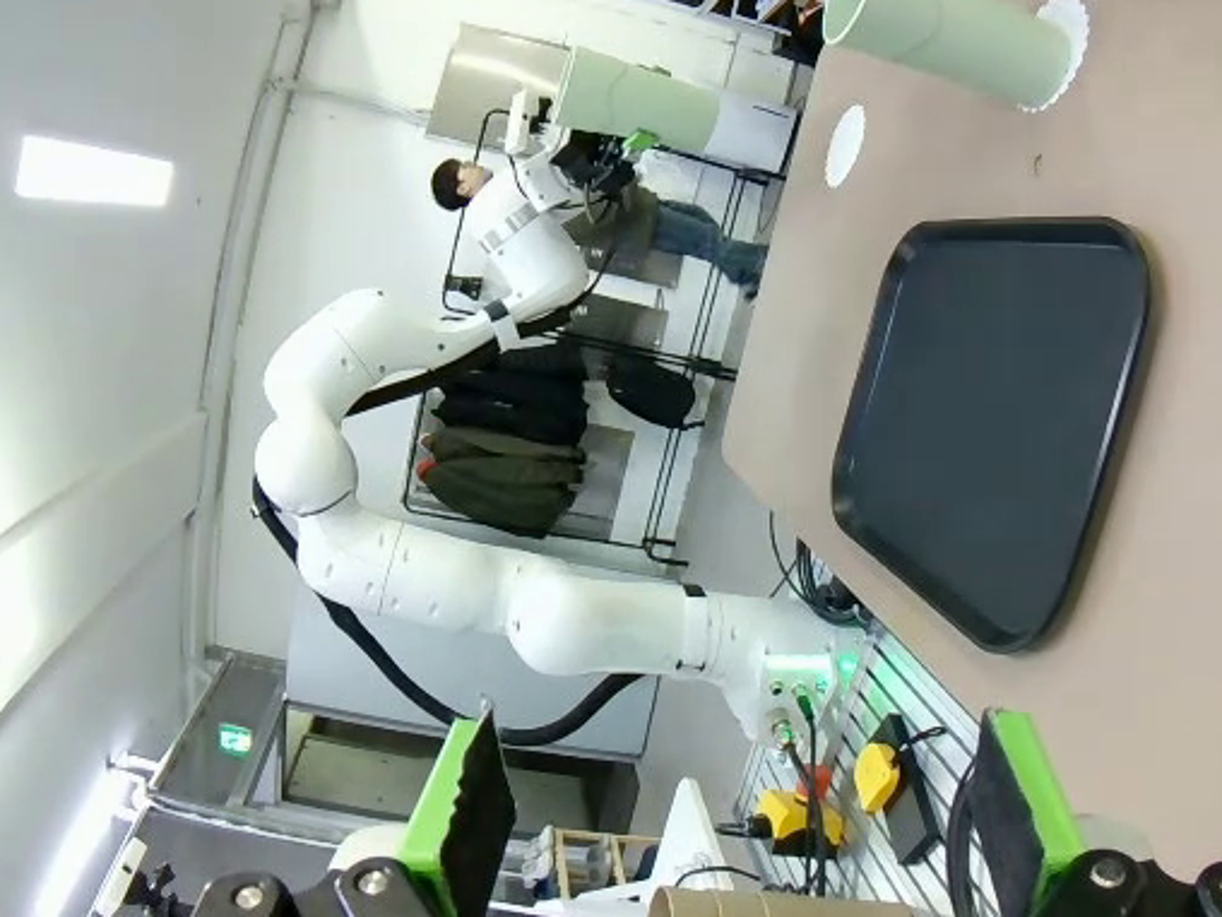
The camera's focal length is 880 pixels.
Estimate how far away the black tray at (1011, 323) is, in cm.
58.3
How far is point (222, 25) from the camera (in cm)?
283.7
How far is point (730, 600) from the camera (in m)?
1.021
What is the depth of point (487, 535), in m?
4.294
